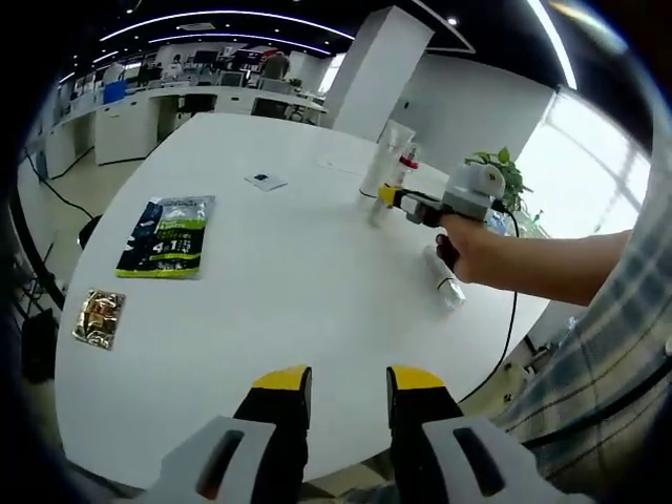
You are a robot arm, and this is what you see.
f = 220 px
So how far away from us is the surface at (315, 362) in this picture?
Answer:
0.190 metres
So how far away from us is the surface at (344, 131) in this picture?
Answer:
2.435 metres
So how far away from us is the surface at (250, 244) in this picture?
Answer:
0.261 metres
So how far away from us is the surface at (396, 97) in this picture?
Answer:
2.175 metres
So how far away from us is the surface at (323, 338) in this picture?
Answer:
0.212 metres
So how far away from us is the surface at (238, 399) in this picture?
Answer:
0.139 metres
